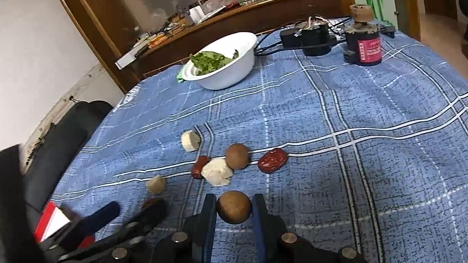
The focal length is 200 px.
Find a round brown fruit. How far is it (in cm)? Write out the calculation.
Position in the image: (234, 206)
Edge pixels: (234, 190), (234, 224)
Span in the image = 224 - 190 = 34 px
True span ≈ 2.0 cm
Distance = focal length · true span / span in the image = 200 · 2.0 / 34 = 11.8 cm
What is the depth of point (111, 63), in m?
1.133
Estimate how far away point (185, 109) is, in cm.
34.2
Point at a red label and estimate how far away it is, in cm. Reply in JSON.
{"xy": [367, 44], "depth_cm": 19.5}
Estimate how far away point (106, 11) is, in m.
0.814
